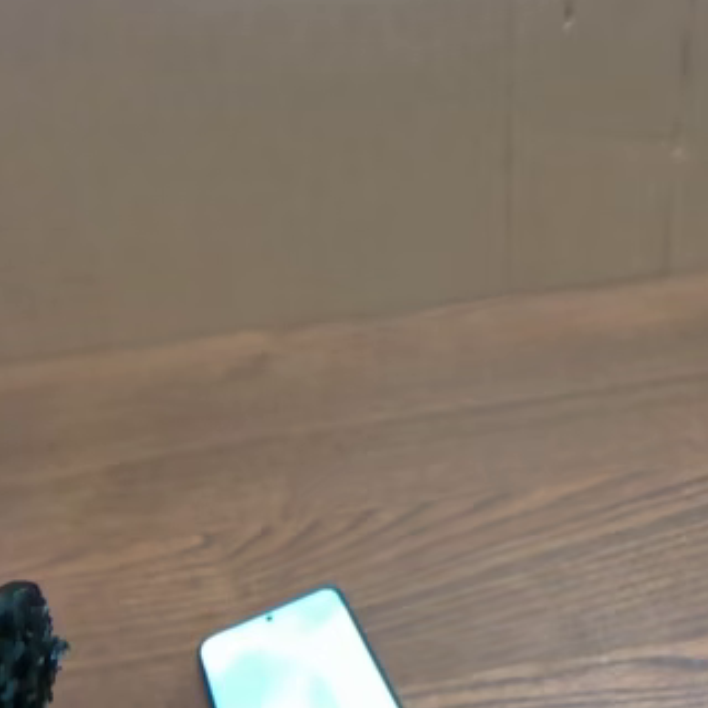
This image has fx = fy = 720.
**Along the tool's pointing axis, how far past the tip is the phone seen at <306, 706>?**
14.8 cm

**Robot, how far up or down in your own frame do you need to shift to line up with the phone seen at <306, 706>?**
20.2 cm down

**Where does the phone seen at <306, 706> sit laterally compared with the fingertips?**
4.3 cm left

